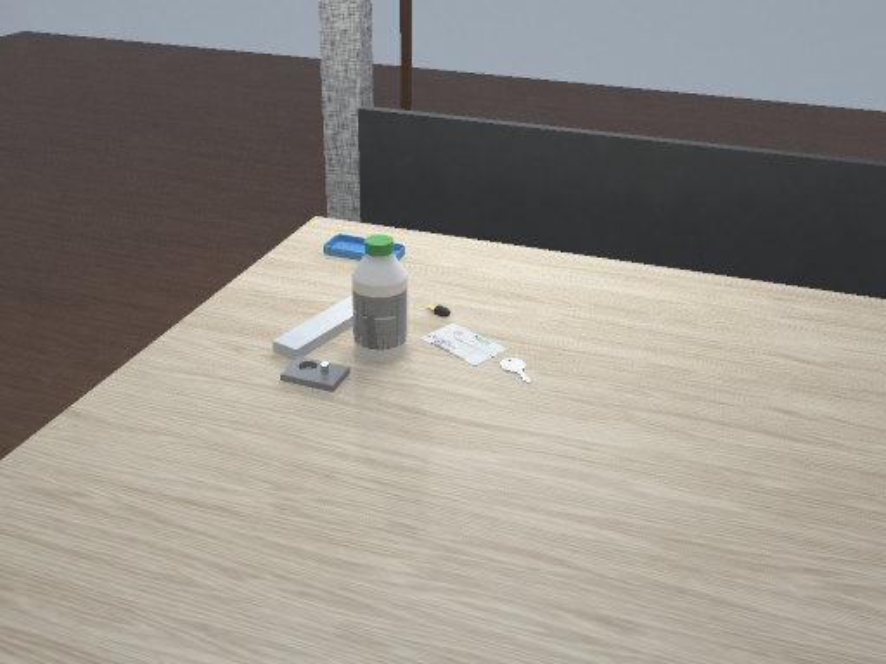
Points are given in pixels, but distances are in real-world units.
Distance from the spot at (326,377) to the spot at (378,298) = 9.9 centimetres
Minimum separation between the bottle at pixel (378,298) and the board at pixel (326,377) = 3.3 centimetres
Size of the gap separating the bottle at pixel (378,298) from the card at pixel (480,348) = 2.1 centimetres
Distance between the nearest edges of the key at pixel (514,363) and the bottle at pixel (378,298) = 10.6 centimetres
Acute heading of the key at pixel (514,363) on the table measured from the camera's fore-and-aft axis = 41°
